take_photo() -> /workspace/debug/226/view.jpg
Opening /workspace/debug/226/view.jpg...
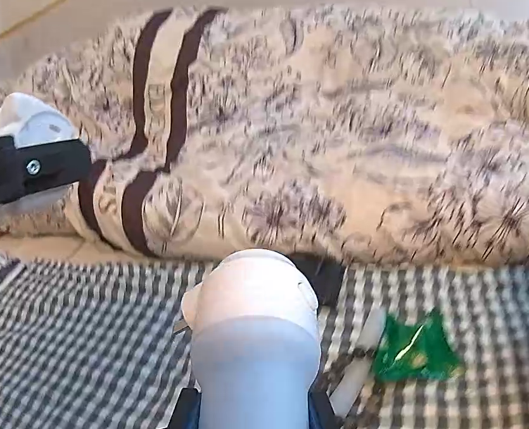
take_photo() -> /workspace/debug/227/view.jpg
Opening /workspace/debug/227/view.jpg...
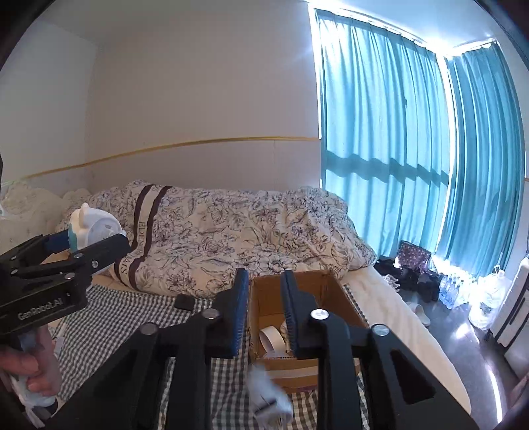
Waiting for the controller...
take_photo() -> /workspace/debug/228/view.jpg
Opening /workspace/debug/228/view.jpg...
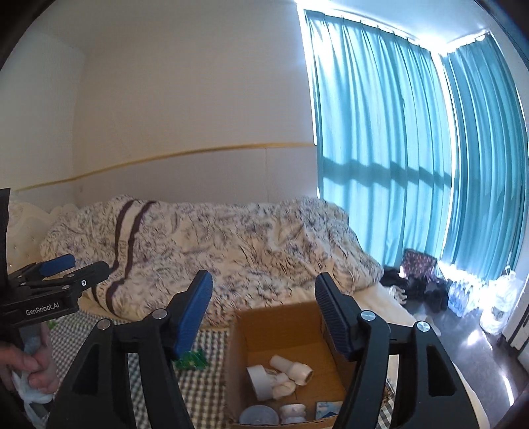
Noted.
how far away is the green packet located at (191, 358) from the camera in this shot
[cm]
approximately 40.3 cm
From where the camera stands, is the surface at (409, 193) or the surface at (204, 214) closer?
the surface at (204, 214)
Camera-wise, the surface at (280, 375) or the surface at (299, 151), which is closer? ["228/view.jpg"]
the surface at (280, 375)
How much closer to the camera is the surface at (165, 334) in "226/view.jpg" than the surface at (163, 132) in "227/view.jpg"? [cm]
87.6 cm
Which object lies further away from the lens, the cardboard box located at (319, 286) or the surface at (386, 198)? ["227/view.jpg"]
the surface at (386, 198)
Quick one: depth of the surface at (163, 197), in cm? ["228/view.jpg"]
approximately 126.9 cm
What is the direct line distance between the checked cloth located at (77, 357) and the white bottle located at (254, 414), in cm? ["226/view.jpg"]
approximately 38.2 cm
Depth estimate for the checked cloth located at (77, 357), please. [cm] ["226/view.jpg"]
approximately 39.1 cm
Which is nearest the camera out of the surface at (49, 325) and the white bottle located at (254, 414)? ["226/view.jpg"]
the white bottle located at (254, 414)
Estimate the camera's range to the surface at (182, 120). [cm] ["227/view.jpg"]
approximately 125.8 cm
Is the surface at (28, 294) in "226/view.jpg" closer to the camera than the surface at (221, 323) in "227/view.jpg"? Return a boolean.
false
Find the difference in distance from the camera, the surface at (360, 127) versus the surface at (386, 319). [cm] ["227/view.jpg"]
approximately 86.0 cm
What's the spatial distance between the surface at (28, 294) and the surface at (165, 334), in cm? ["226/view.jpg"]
approximately 27.3 cm
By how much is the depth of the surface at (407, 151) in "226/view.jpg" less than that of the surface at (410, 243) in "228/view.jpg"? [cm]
111.8 cm
